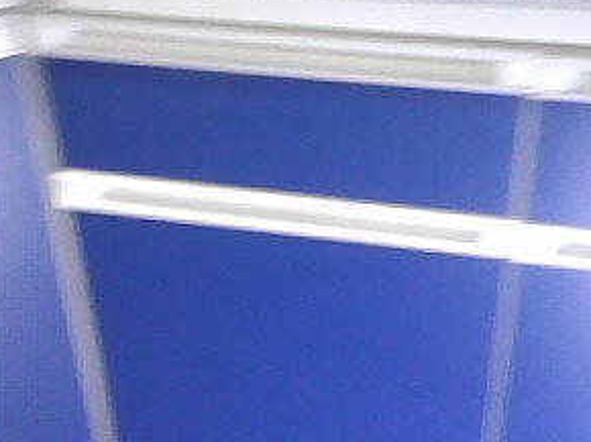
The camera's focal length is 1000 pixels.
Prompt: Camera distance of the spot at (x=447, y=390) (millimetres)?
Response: around 895 millimetres

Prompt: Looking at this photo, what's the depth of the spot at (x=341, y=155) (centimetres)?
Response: around 78.6 centimetres

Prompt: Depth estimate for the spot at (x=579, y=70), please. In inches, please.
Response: around 27.4 inches

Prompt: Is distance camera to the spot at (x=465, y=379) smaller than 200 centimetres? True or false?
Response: true

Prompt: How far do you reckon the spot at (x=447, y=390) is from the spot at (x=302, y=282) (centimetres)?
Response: around 16.5 centimetres

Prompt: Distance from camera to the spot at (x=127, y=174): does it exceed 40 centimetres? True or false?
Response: true

